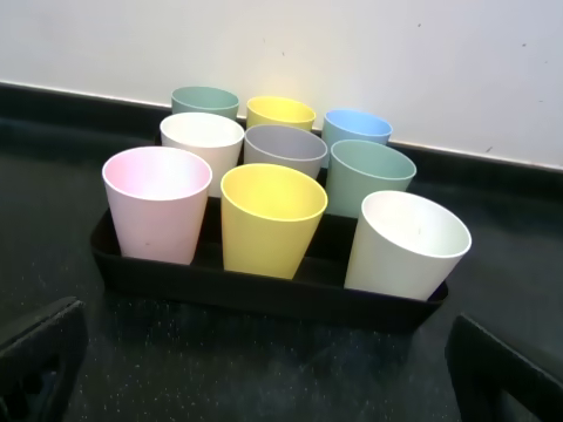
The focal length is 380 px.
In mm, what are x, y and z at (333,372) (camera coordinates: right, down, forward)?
(34, 108, 259)

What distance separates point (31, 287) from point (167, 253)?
4.17 inches

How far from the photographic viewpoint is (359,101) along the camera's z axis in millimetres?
469

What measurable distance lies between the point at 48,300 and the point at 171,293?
3.47 inches

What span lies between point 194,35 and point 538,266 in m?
0.444

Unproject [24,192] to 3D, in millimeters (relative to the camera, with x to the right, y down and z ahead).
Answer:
(-255, -18, 353)

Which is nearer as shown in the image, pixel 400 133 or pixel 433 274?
pixel 433 274

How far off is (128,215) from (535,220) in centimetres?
48.7

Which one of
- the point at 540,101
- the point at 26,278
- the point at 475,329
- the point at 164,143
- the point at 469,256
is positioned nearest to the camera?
the point at 475,329

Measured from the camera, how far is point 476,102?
0.475m

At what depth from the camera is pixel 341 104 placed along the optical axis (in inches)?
18.53

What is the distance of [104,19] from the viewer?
0.412 m

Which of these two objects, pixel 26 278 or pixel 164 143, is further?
pixel 164 143

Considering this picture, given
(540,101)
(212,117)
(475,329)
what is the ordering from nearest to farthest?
(475,329)
(212,117)
(540,101)

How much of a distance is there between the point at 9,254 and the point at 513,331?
0.412 metres

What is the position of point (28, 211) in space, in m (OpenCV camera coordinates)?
(-0.236, 0.000, 0.333)

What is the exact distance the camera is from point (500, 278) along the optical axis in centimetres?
38.4

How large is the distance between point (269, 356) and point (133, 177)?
6.47 inches

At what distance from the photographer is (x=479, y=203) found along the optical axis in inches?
20.13

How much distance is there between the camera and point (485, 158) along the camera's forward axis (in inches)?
19.80

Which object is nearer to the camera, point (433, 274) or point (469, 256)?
point (433, 274)

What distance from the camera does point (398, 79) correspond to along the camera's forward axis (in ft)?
1.502

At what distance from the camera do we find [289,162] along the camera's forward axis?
314 millimetres
